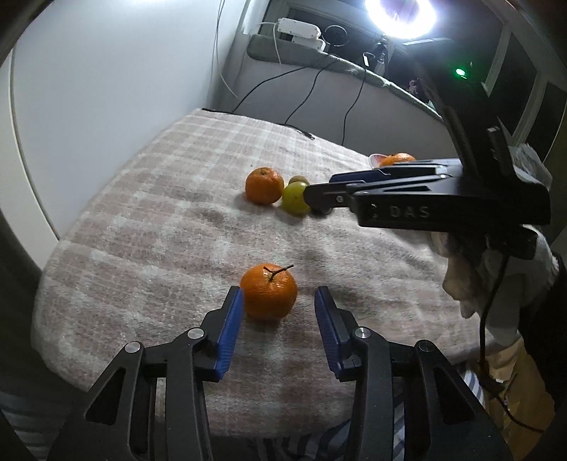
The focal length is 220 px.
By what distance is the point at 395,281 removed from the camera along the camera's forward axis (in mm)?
196

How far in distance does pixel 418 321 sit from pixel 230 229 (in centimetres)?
20.0

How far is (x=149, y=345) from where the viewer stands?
0.342 ft

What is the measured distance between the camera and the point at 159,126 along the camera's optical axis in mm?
285

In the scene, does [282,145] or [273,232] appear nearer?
[273,232]

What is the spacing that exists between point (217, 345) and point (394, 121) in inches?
30.46

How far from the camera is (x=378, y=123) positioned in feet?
1.95

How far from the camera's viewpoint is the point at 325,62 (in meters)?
0.47

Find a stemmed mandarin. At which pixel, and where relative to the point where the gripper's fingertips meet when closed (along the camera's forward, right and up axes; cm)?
(269,291), offset (-0.7, -0.6, 0.2)

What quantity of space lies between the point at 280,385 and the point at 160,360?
81 mm

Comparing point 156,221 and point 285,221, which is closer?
point 156,221

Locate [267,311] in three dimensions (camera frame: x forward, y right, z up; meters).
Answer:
(0.125, -0.007, -0.045)

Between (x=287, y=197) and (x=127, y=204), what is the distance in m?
0.16

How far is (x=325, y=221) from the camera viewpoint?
0.23 meters

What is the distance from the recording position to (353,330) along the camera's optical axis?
7.9cm

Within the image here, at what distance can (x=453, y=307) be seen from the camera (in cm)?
19.3

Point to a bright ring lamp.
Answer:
[400,15]

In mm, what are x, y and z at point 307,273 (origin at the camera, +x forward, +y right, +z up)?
(176, 23, -31)
